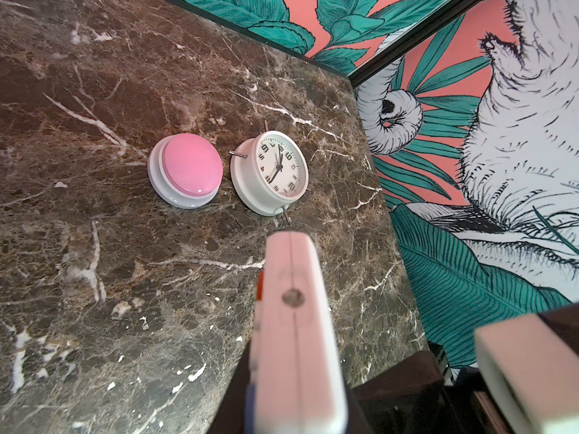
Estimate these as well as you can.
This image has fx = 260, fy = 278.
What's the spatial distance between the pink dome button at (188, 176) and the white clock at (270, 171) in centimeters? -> Roughly 11.6 centimeters
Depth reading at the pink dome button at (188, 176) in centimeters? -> Roughly 29.4 centimeters
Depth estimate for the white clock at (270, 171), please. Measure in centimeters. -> Roughly 36.8 centimeters
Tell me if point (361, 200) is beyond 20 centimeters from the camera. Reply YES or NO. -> YES
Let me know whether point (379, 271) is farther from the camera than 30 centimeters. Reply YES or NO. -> YES
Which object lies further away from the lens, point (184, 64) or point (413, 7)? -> Point (413, 7)
